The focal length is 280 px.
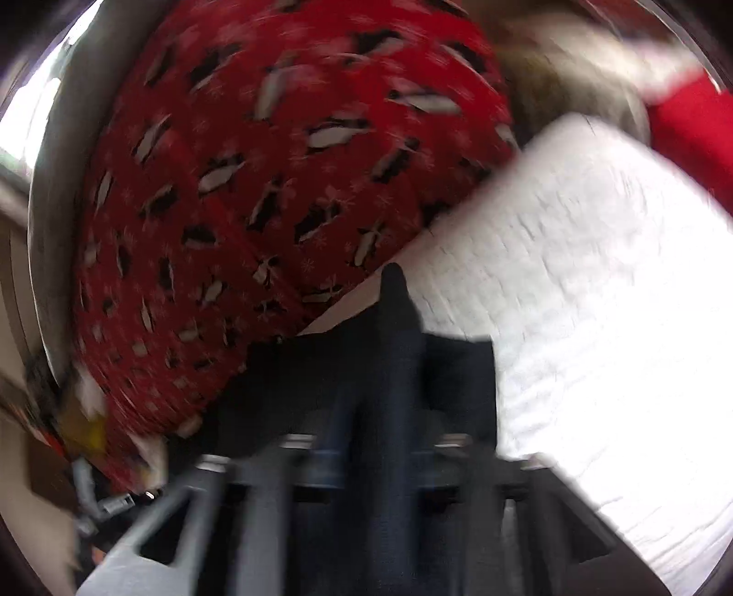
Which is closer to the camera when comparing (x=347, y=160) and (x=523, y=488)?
(x=523, y=488)

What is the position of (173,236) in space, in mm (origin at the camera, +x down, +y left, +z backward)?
(-77, 197, -223)

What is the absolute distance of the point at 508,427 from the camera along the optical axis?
11.2 centimetres

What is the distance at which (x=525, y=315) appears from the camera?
5.02 inches

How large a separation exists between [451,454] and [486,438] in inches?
1.96

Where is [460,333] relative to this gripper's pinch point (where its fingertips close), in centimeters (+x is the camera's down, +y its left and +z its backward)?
(-2.5, -4.8, -2.3)

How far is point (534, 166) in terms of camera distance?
0.160 metres

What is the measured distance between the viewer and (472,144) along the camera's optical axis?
0.698 feet

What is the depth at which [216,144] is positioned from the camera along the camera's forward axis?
0.176 m

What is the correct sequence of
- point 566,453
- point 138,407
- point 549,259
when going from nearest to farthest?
point 566,453 < point 549,259 < point 138,407

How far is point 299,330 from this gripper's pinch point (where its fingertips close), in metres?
0.239

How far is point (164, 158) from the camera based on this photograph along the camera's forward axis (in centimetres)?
16.8

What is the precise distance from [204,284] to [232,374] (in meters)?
0.180

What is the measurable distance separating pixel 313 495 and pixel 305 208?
0.751ft

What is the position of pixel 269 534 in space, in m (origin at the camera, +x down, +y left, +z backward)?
(0.048, 0.022, -0.045)

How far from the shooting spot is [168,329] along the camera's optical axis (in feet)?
1.004

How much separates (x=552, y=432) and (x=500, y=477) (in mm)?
54

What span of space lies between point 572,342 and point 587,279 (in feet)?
0.110

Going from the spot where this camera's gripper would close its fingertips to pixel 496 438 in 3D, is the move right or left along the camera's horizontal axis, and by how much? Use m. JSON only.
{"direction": "right", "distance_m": 0.057}

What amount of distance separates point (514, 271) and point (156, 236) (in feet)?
1.019

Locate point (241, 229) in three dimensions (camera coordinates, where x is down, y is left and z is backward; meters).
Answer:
(-0.079, 0.122, -0.238)

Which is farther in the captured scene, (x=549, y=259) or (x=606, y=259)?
(x=549, y=259)

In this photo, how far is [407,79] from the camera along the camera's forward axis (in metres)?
0.166

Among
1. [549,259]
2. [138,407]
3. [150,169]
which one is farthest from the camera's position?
[138,407]

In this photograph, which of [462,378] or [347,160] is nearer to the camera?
[462,378]

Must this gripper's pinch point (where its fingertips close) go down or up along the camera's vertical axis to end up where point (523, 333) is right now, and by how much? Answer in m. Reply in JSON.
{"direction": "up", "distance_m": 0.026}

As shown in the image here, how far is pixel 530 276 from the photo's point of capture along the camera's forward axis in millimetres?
133
